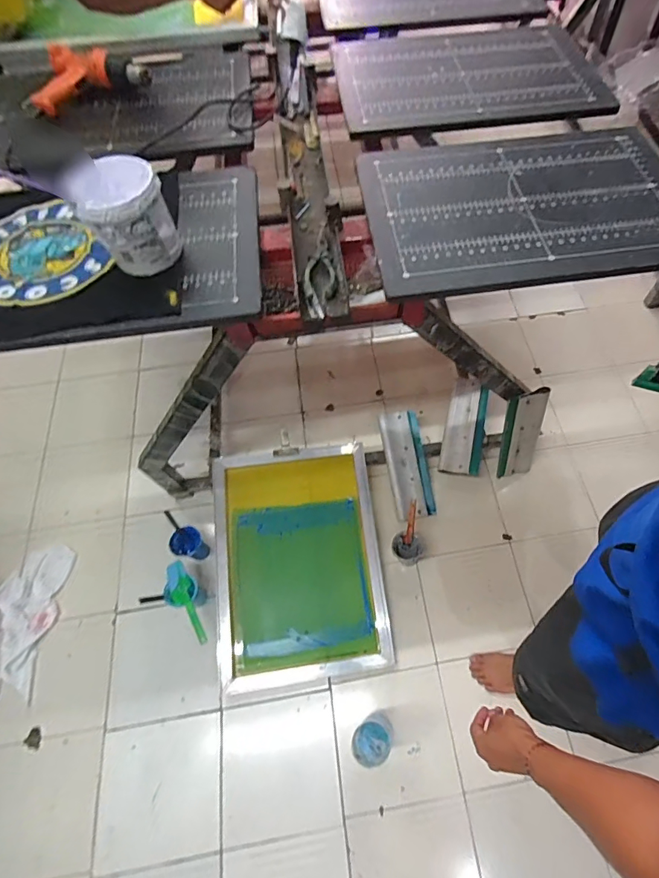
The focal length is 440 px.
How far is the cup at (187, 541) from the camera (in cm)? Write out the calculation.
Edge pixels: (168, 546), (209, 546)
Physical span: about 12.3 cm
Apparent span = 209 - 168 = 41 px
Distance = focal length * physical span / apparent span = 440 * 12.3 / 41 = 132.0 cm
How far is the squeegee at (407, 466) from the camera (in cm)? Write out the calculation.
Edge pixels: (399, 411), (421, 516)
Physical span: about 35.1 cm
Apparent span = sqrt((421 - 399)^2 + (516 - 411)^2) = 107 px
Distance = focal length * physical span / apparent span = 440 * 35.1 / 107 = 144.3 cm
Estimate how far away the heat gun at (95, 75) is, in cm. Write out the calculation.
Edge pixels: (27, 107), (145, 66)
Physical span: about 27.8 cm
Apparent span = sqrt((145 - 27)^2 + (107 - 66)^2) = 125 px
Distance = focal length * physical span / apparent span = 440 * 27.8 / 125 = 97.9 cm
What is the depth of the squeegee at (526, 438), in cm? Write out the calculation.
Edge pixels: (530, 392), (513, 475)
Physical span: about 26.6 cm
Apparent span = sqrt((530 - 513)^2 + (475 - 392)^2) = 85 px
Distance = focal length * physical span / apparent span = 440 * 26.6 / 85 = 137.7 cm
